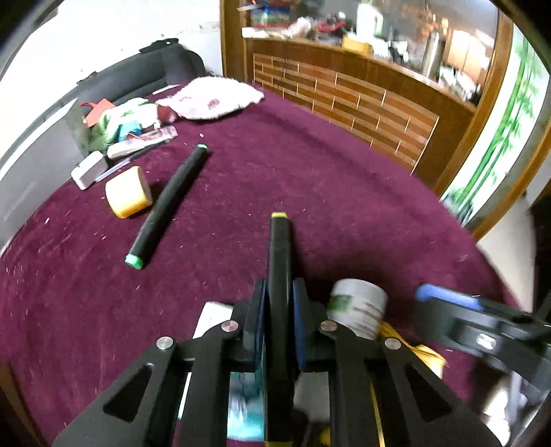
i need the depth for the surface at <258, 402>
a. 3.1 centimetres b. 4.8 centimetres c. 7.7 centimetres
c
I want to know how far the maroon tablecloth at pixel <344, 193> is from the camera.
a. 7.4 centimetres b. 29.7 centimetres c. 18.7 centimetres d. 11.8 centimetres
c
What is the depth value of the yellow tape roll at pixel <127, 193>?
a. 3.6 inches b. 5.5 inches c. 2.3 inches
b
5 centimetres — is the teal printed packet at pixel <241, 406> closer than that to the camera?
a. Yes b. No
b
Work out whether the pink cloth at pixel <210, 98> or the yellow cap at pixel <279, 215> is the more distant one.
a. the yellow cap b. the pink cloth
b
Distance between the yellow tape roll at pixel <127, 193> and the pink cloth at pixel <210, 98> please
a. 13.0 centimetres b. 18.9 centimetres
b
